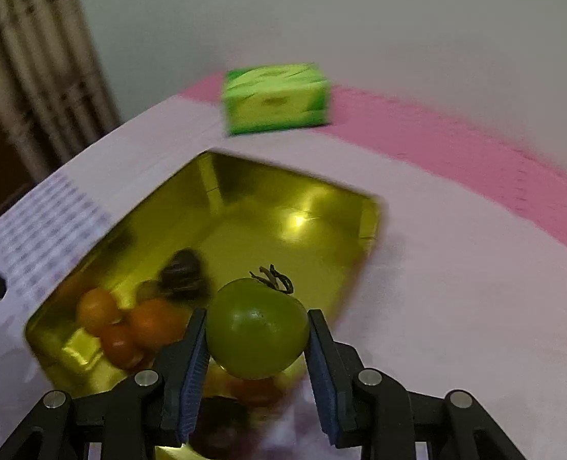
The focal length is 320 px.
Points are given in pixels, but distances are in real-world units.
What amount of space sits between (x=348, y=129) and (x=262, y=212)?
18.2 cm

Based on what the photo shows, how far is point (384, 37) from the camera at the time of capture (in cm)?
37.7

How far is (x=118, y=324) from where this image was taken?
0.19 m

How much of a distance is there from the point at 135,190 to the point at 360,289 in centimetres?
26.3

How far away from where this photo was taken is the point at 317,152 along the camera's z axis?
1.160ft

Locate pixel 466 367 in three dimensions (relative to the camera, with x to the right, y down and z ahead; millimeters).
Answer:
(131, 95, 180)

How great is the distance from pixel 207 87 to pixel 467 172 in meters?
0.45

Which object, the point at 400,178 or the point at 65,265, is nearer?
the point at 65,265

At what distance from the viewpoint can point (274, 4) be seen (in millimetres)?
432

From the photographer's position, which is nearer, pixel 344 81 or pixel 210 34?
pixel 344 81

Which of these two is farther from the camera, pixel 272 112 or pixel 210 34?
pixel 210 34

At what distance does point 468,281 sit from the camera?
22.7 centimetres

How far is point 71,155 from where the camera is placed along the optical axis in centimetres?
93.4

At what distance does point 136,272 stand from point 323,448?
203 mm

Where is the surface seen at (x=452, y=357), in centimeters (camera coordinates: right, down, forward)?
(12.1, 8.8, 18.6)

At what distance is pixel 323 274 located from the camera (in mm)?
241

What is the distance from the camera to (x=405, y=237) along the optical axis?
262 mm

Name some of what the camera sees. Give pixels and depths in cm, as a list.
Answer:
- green tomato (257, 333): 9.5 cm
- gold metal tray (259, 207): 29.2 cm
- green tissue box (277, 100): 36.0 cm
